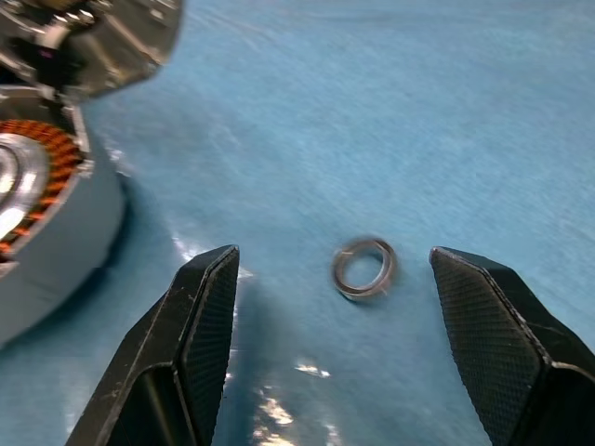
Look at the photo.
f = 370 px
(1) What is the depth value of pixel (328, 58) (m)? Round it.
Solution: 0.19 meters
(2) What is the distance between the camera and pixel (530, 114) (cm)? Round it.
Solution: 15 centimeters
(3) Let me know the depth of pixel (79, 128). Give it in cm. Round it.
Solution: 12 centimeters
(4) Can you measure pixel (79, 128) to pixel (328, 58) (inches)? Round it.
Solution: 5 inches
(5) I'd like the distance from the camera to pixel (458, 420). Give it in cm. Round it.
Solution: 9 centimeters
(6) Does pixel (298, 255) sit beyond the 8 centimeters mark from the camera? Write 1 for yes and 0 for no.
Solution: 1
